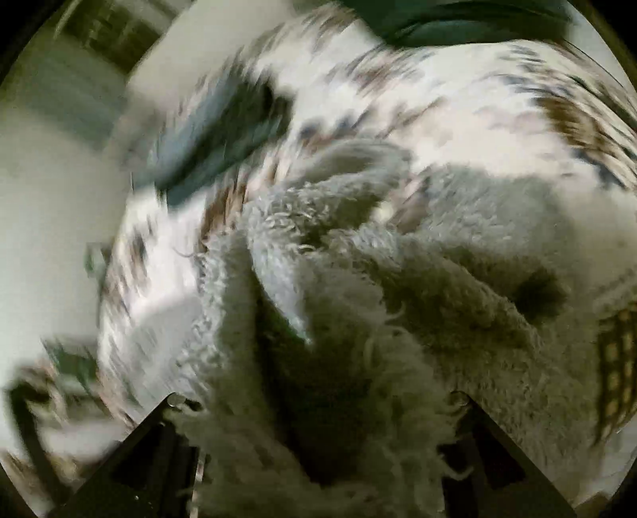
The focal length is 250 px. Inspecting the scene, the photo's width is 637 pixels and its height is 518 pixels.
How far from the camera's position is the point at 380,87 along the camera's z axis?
9.47 inches

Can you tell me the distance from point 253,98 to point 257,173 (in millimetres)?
127

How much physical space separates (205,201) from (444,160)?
317mm

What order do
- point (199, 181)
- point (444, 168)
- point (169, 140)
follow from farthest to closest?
point (199, 181)
point (169, 140)
point (444, 168)

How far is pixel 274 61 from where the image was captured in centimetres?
44.4

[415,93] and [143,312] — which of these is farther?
[143,312]

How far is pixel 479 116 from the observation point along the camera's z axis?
16.1 centimetres

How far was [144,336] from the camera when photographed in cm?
31.0

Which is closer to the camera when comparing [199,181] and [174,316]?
[174,316]

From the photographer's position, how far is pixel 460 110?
0.573 feet

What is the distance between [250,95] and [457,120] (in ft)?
0.90

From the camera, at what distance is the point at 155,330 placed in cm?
29.6

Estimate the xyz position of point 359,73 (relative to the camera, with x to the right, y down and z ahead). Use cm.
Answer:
(6.5, -28.8, 27.3)

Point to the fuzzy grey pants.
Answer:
(318, 318)

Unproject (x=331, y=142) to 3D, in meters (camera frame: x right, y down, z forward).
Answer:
(0.017, -0.137, 0.242)

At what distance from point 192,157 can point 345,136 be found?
246 millimetres

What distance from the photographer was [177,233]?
1.131 ft

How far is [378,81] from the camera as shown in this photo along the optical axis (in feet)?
0.81
